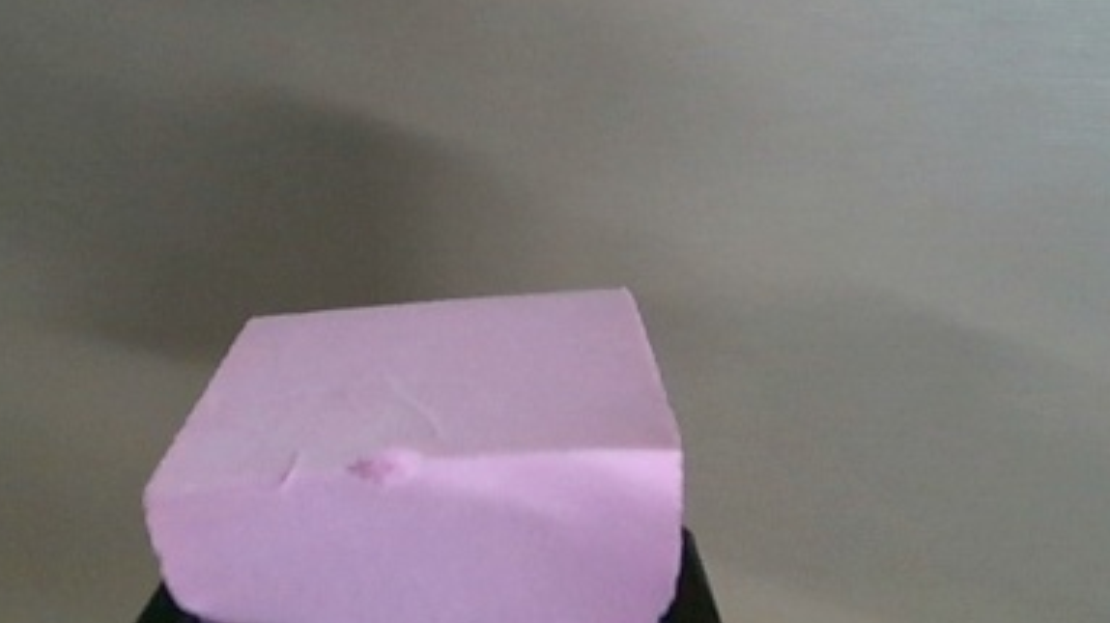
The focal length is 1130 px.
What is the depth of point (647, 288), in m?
0.282
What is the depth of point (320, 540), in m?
0.122
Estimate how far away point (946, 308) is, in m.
0.275
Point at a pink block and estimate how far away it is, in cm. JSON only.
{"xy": [415, 505], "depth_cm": 12.1}
